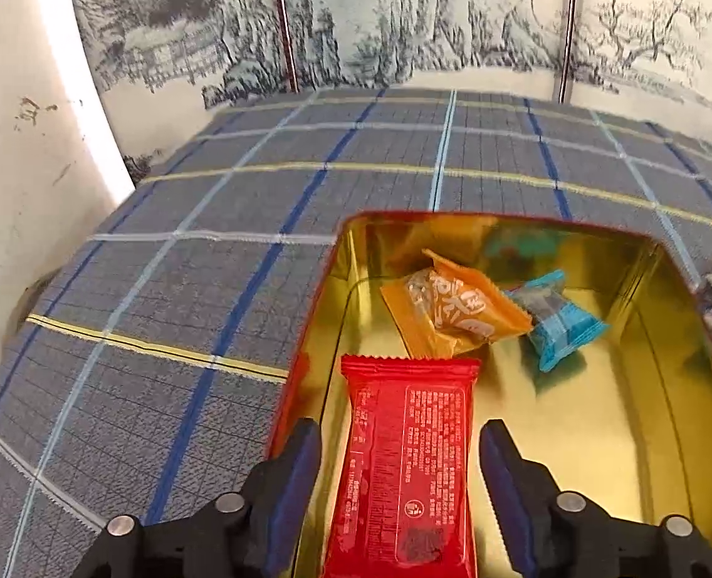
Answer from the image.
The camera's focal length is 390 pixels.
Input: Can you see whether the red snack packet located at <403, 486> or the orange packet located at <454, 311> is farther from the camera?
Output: the orange packet
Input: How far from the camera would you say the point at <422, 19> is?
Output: 53.5 cm
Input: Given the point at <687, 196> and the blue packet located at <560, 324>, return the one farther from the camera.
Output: the point at <687, 196>
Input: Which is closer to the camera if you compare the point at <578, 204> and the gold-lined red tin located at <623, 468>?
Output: the gold-lined red tin located at <623, 468>
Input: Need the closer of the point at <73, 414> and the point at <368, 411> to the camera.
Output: the point at <368, 411>
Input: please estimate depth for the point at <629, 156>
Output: 34.3 cm
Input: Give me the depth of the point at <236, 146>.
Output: 43.2 cm
